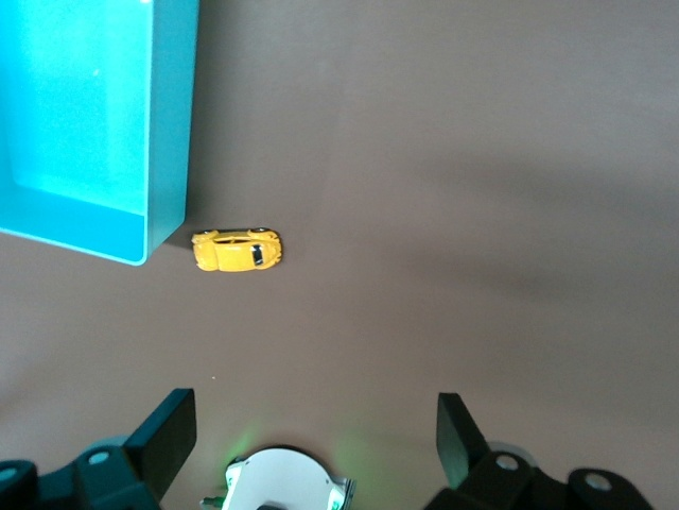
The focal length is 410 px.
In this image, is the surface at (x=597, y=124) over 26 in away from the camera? No.
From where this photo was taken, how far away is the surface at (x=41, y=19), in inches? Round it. ~17 in.
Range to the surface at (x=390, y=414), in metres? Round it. ~0.57 m.
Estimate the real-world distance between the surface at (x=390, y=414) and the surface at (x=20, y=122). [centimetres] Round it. ~59 cm.
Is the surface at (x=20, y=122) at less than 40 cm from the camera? No.
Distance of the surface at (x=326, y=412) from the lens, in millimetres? ~584 mm.
